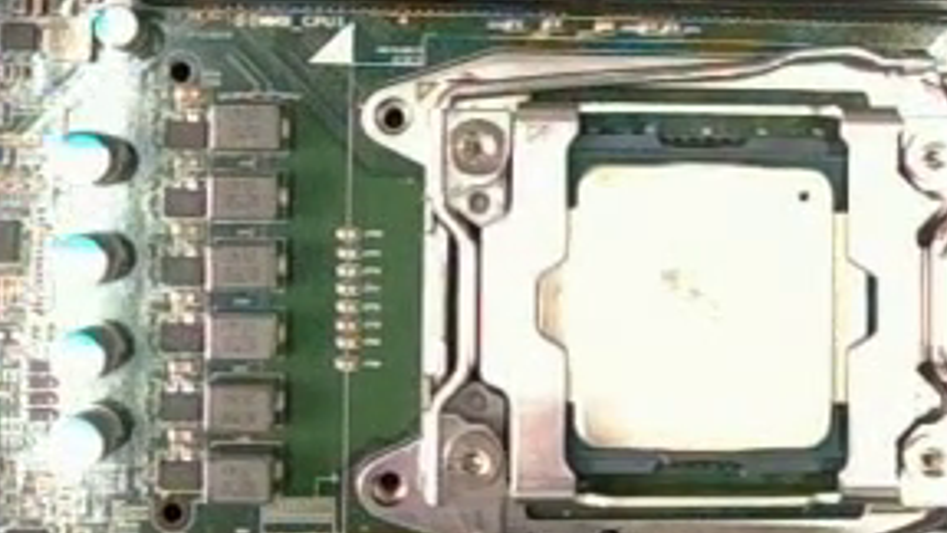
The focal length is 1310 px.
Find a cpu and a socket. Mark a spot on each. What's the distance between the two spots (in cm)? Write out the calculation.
Cpu: at (708, 301), depth ≈ 19.7 cm
Socket: at (452, 333), depth ≈ 20.0 cm
Difference across the image ≈ 3.9 cm
Depth difference = 20.0 - 19.7 = 0.3 cm
Distance = √(difference across the image² + depth difference²) = √(3.9² + 0.3²) = 3.9 cm
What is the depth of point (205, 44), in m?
0.202
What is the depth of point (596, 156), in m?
0.199
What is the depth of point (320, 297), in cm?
20.2
